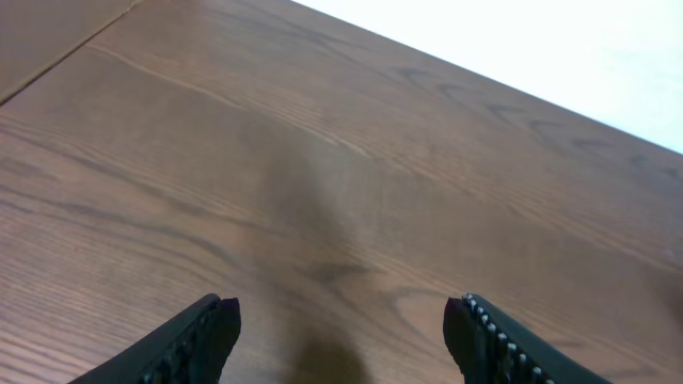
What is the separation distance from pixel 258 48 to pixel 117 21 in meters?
0.250

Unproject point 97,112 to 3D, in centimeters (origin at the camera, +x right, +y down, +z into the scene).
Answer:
(-36.5, -11.8, 50.8)

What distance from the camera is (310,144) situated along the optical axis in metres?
0.562

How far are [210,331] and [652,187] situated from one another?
906 millimetres

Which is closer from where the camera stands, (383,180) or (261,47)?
(383,180)

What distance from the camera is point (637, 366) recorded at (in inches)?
18.97

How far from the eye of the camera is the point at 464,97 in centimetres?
71.7

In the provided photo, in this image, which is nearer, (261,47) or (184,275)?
(184,275)

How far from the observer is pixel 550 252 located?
1.823 feet

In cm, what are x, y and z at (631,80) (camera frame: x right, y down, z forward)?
(58.2, -22.7, 69.6)

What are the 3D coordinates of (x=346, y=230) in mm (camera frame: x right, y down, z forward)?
(3, 55, 494)

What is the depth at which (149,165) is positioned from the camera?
0.481 meters

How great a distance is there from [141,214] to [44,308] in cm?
13.6

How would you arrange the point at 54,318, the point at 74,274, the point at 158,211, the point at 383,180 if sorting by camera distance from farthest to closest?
the point at 383,180, the point at 158,211, the point at 74,274, the point at 54,318

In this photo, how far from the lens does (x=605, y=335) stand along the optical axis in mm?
498

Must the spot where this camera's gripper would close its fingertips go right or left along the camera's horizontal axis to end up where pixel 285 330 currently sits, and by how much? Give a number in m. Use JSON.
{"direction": "left", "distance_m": 0.068}

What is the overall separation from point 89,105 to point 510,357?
627mm

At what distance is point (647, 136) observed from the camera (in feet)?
2.550

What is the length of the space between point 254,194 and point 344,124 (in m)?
0.207

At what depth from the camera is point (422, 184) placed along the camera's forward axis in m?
0.570

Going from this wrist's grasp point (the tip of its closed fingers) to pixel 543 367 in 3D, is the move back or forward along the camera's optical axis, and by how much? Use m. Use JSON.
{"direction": "back", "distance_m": 0.036}

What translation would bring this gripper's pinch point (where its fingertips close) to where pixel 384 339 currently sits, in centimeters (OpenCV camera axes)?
(5.1, 14.8, 33.2)

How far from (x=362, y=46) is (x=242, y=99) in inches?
11.83

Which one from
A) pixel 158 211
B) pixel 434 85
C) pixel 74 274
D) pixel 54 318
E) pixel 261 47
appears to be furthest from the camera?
pixel 434 85

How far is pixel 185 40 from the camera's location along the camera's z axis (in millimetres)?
630

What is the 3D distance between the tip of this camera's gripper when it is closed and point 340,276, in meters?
0.370

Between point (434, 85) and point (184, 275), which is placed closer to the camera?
point (184, 275)
